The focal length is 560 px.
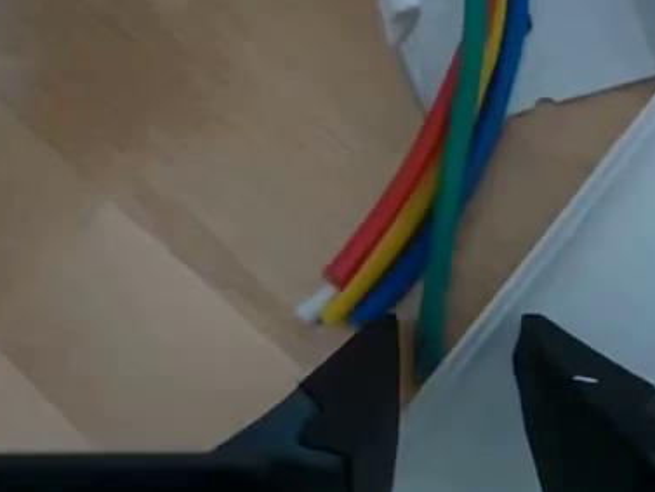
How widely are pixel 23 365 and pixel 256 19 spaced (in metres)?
0.079

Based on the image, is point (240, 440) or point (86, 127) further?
point (86, 127)

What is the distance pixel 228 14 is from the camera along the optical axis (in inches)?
4.45

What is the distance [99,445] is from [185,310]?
29 millimetres

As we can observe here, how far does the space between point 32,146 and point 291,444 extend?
88 millimetres

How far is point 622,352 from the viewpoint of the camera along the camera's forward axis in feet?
0.297

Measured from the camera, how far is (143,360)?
0.356 ft

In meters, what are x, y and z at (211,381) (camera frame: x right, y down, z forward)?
(-0.021, 0.024, 0.105)

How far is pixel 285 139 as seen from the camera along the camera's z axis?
108mm

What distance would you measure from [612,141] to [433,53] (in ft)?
0.119

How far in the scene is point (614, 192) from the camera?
0.093 m

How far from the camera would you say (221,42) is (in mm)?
113

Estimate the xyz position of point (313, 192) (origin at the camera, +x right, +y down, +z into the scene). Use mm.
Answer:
(-2, -10, 105)

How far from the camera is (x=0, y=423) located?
0.113 metres

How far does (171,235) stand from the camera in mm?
110

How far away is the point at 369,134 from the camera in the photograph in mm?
104

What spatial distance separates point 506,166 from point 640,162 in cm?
2.3

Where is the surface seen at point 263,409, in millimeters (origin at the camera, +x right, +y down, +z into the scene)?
(-11, 29, 103)

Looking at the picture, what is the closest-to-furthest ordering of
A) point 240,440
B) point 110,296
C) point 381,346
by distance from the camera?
1. point 240,440
2. point 381,346
3. point 110,296

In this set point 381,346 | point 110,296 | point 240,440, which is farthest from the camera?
point 110,296

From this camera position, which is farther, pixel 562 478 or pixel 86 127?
pixel 86 127

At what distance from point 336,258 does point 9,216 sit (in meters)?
0.065
